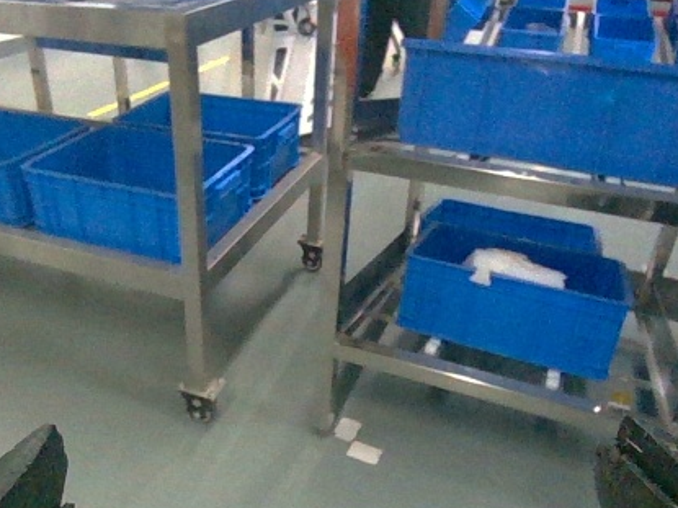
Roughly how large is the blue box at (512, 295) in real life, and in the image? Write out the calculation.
True span ~ 40.5 cm
Opposite edges: (407, 269), (621, 324)
Span in the image = sqrt((621 - 407)**2 + (324 - 269)**2) = 221 px
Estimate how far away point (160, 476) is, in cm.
139.1
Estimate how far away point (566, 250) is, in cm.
149.7
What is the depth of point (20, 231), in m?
1.496
